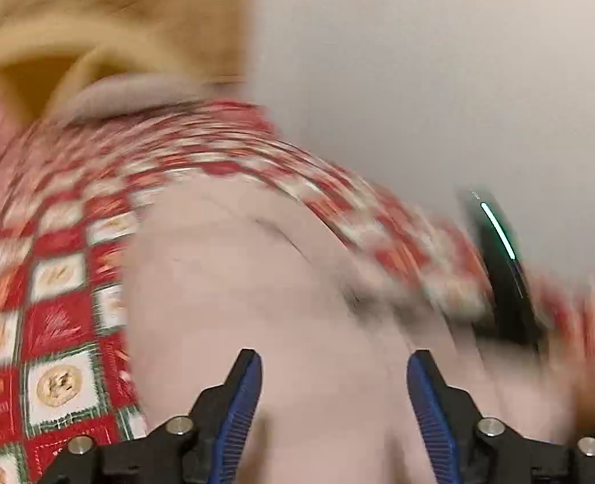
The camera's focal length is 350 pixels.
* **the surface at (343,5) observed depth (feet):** 5.8
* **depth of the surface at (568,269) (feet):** 3.7
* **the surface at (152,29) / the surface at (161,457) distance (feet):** 6.2
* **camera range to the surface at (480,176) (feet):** 4.6
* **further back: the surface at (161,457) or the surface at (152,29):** surface at (152,29)
